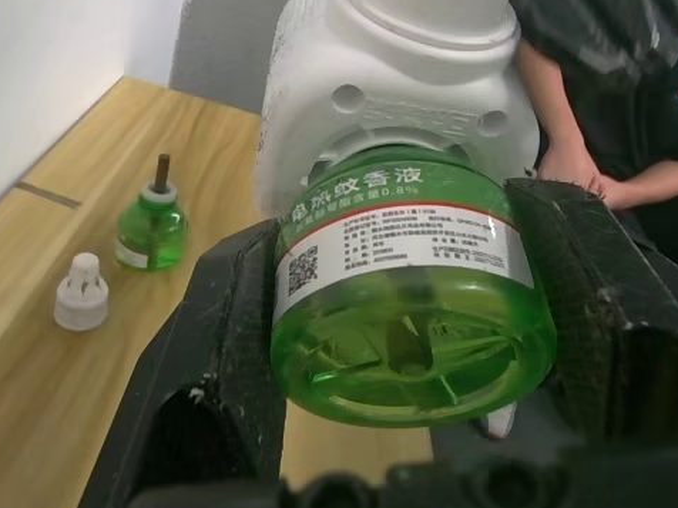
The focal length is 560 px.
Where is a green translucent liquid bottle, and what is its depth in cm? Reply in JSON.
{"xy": [408, 289], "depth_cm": 7.1}
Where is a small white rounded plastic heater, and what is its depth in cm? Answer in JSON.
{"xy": [395, 73], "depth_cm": 9.3}
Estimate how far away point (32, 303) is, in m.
0.291
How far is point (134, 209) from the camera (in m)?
0.334
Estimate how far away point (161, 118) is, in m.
0.488
